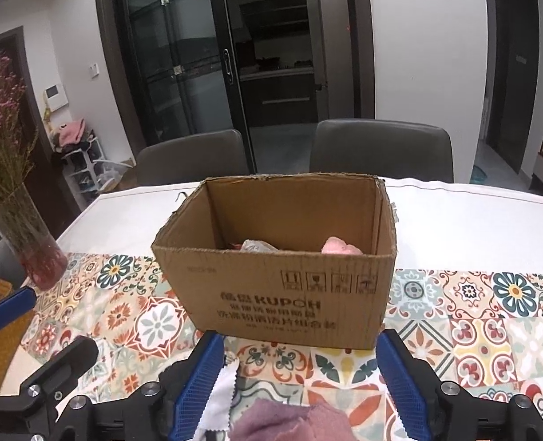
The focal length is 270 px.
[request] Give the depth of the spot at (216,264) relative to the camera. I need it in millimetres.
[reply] 242 mm
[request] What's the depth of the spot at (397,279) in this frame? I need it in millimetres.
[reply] 358 mm
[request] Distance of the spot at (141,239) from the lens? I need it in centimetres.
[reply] 56 cm
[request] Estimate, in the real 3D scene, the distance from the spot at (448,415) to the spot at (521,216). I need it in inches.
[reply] 25 in
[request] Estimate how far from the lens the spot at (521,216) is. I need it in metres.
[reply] 0.42 m
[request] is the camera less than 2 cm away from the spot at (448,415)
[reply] nope
